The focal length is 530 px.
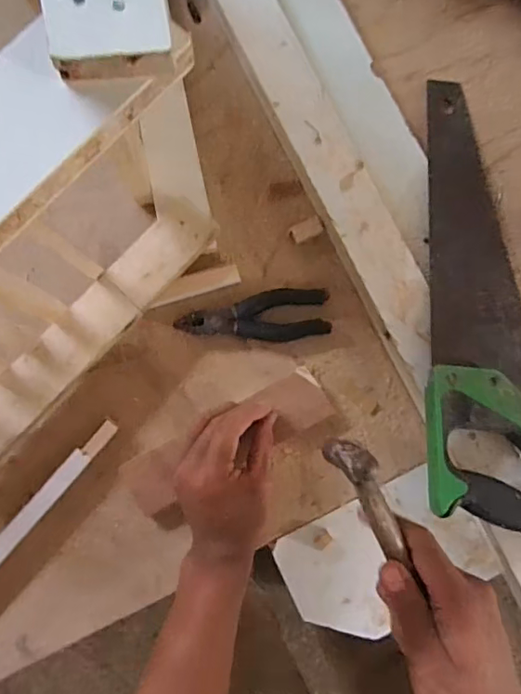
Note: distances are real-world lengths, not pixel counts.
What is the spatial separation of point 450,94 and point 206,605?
1.736 feet

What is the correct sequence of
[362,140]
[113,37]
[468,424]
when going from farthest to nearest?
[362,140] → [468,424] → [113,37]

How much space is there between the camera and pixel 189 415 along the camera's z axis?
0.516 metres

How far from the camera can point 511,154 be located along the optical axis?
522mm

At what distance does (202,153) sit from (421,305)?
0.261 meters

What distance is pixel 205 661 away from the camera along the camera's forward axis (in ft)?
1.361

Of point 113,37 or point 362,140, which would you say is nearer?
point 113,37

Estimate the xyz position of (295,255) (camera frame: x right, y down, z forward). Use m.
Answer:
(0.035, -0.092, 0.520)

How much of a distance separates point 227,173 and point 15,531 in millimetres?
390

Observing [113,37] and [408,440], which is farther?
[408,440]

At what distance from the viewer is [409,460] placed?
0.511 metres

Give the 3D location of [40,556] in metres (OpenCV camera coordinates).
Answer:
(-0.202, 0.191, 0.502)

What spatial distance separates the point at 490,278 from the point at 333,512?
0.856 ft

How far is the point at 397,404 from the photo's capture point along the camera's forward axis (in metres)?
0.516

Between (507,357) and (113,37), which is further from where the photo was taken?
(507,357)

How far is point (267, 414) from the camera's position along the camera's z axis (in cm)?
46.6

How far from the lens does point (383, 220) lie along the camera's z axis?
1.592 ft

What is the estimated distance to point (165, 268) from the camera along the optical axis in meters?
0.485

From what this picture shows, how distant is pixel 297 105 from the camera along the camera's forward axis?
49.4 cm

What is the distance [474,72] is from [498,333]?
0.272 m

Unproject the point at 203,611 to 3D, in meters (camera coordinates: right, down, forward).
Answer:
(-0.044, 0.205, 0.425)

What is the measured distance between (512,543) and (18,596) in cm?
44.5

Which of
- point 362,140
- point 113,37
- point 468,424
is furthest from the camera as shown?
point 362,140
